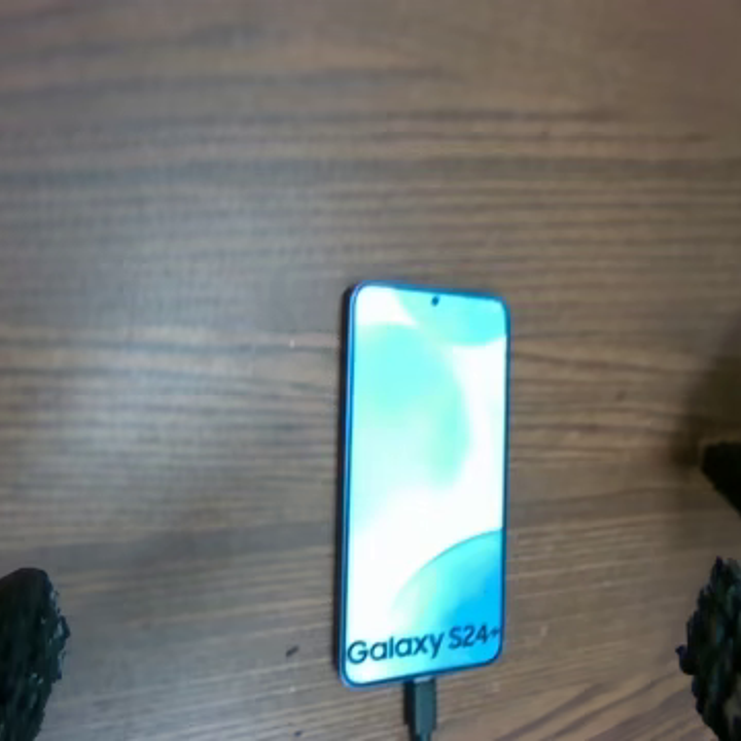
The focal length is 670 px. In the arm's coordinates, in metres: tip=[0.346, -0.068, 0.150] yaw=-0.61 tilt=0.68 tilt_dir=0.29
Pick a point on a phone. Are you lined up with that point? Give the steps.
Phone: at (425, 394)
Spot straight below the gripper: (182, 491)
Error right in the picture ≈ 0.094 m
Error up in the picture ≈ 0.036 m
Picture right, in the arm's axes = (cos(yaw), sin(yaw)) = (cos(-0.61), sin(-0.61)) = (0.820, -0.573)
Picture up, in the arm's axes = (-sin(yaw), cos(yaw)) = (0.573, 0.820)
Move = error right × picture right + error up × picture up = 0.094 × (0.820, -0.573) + 0.036 × (0.573, 0.820) = (0.098, -0.024) m
Goal = tip + move = (0.346, -0.068) + (0.098, -0.024) = (0.444, -0.092) m
Distance to move = √(0.098² + (-0.024)²) = 0.101 m
Lined up (within 0.02 m)? 0.101 ≥ 0.02, so no
